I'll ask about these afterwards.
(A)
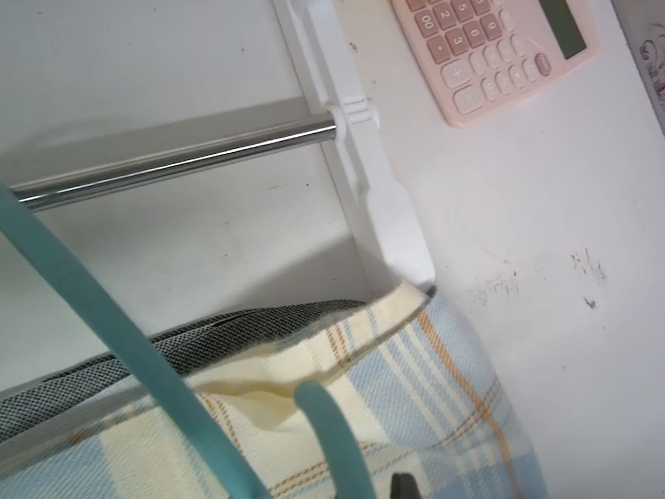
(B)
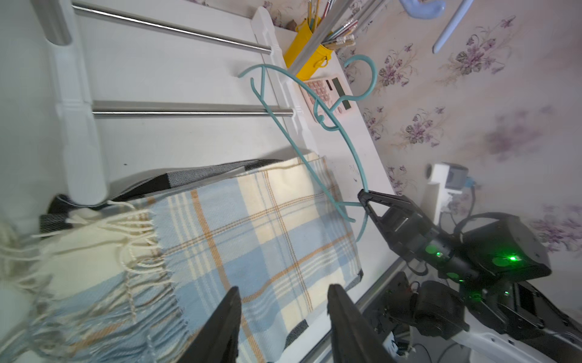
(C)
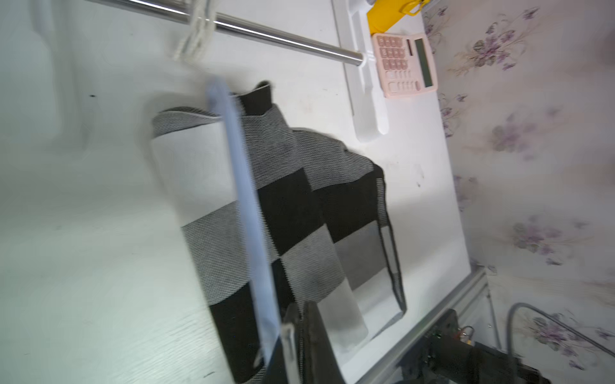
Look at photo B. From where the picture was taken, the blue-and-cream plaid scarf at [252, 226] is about 13.3 in away.
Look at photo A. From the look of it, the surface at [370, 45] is 12.1 in from the camera.
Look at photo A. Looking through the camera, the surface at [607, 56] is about 14.3 in away.
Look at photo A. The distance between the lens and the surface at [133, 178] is 9.3 in.
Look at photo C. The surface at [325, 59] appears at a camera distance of 13.4 in.
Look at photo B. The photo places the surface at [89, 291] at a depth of 8.4 in.
